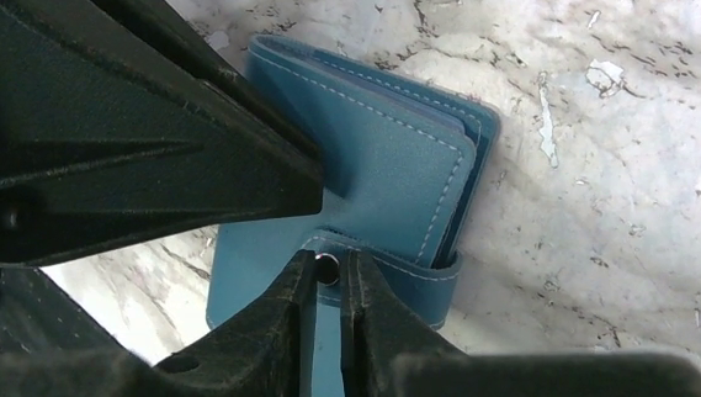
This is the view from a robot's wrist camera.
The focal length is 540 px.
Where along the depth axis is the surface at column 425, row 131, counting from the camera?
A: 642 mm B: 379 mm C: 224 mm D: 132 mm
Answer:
D
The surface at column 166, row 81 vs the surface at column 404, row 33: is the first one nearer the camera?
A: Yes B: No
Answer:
A
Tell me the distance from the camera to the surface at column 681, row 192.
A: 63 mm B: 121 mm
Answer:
B
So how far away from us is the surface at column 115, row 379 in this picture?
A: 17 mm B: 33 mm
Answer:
B
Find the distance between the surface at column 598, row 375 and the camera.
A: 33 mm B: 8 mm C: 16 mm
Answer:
A
